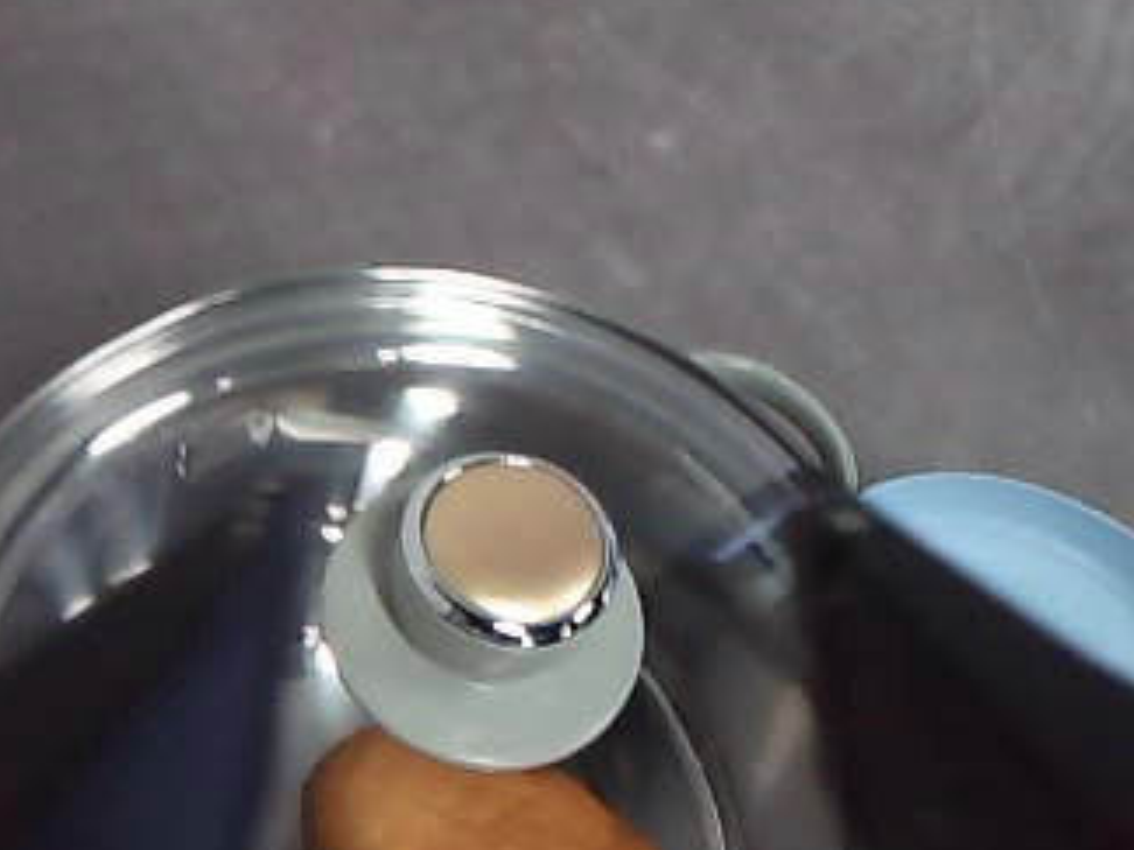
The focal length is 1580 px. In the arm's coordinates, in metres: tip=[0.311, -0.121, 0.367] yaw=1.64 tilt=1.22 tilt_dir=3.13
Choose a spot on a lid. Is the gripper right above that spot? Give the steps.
Lid: pixel (376, 386)
Going straight down, the gripper lands: below the image
Error right in the image ≈ 0.000 m
Error up in the image ≈ 0.211 m
Image right, in the arm's axes = (cos(yaw), sin(yaw)) = (cos(1.64), sin(1.64)) = (-0.069, 0.998)
Image up, in the arm's axes = (-sin(yaw), cos(yaw)) = (-0.998, -0.069)
Move = error right × image right + error up × image up = 0.000 × (-0.069, 0.998) + 0.211 × (-0.998, -0.069) = (-0.211, -0.015) m
New position = tip + move = (0.311, -0.121) + (-0.211, -0.015) = (0.100, -0.136) m
Length of the move = √((-0.211)² + (-0.015)²) = 0.212 m
Lined up (within 0.02 m)? 0.212 ≥ 0.02, so no
